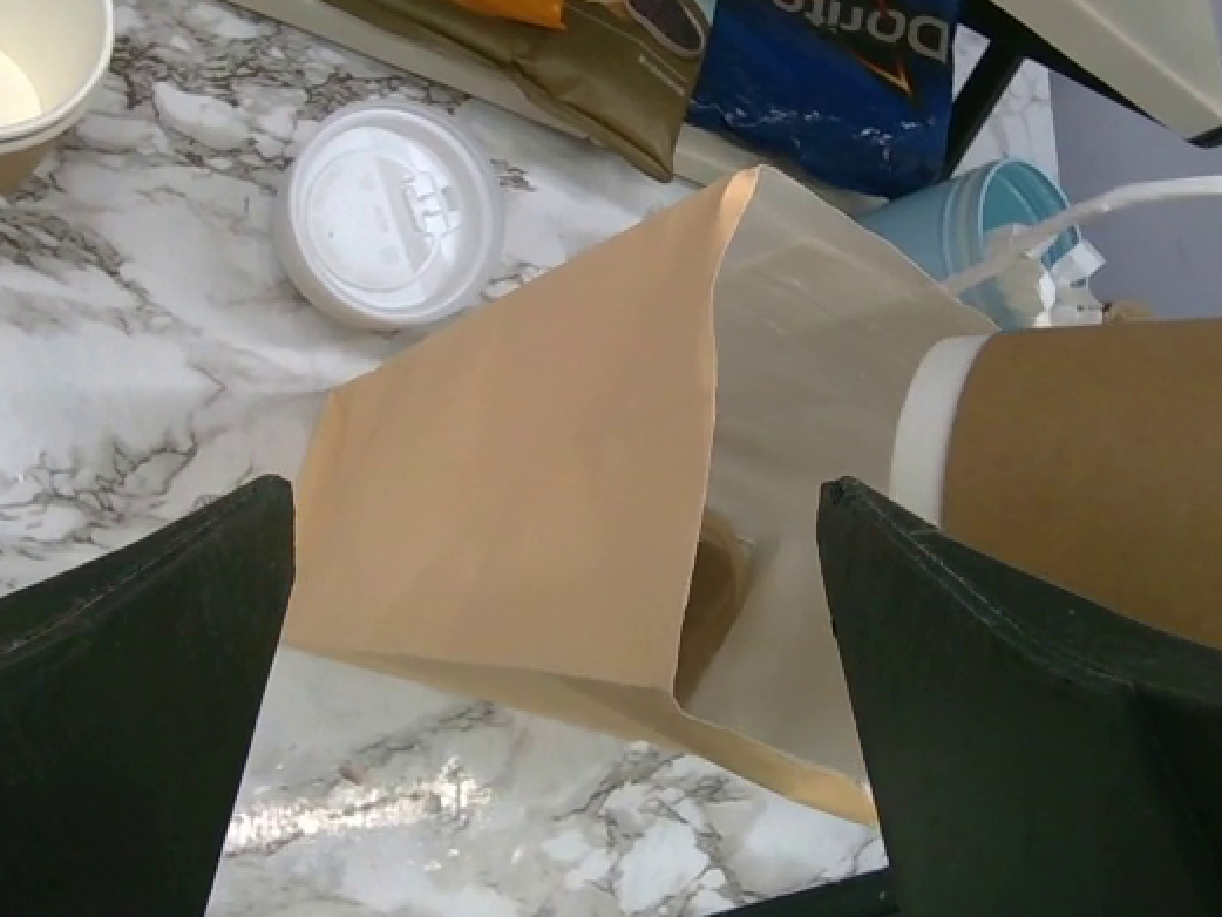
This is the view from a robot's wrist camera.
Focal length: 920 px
Which way, right or left, should you tell someone standing in front of the camera and facing it to turn so the round white plastic lid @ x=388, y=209 is straight ahead?

right

Which way should I push the round white plastic lid to get it farther from the light-blue cup: left or right, from the camera's view?

left

